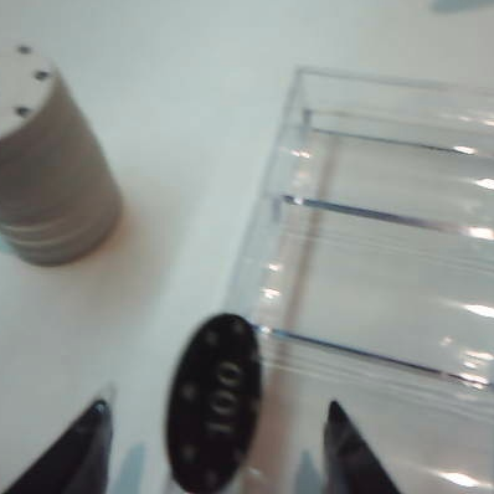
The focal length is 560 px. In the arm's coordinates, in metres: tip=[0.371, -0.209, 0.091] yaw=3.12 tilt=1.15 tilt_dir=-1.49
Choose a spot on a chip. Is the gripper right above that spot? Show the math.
Chip: at (214, 400)
Going straight down, the gripper lands at: (274, 480)
Error right in the image ≈ -0.007 m
Error up in the image ≈ 0.011 m
Image right, in the arm's axes = (cos(yaw), sin(yaw)) = (cos(3.12), sin(3.12)) = (-1.000, 0.022)
Image up, in the arm's axes = (-sin(yaw), cos(yaw)) = (-0.022, -1.000)
Move = error right * image right + error up * image up = -0.007 * (-1.000, 0.022) + 0.011 * (-0.022, -1.000) = (0.007, -0.011) m
Goal = tip + move = (0.371, -0.209) + (0.007, -0.011) = (0.378, -0.220) m
Distance to move = sqrt(0.007^2 + (-0.011)^2) = 0.013 m
Lined up (within 0.02 m)? 0.013 < 0.02, so yes
